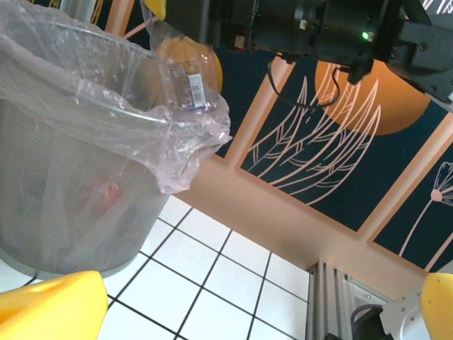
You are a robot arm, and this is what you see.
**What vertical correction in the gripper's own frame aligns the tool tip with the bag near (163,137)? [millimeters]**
down by 41 millimeters

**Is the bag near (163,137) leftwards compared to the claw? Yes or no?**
yes

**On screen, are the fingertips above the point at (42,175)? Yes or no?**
no

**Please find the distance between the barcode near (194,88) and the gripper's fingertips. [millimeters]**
around 440 millimeters

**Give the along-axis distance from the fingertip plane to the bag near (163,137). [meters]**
around 0.237 meters

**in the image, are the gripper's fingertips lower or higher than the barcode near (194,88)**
lower

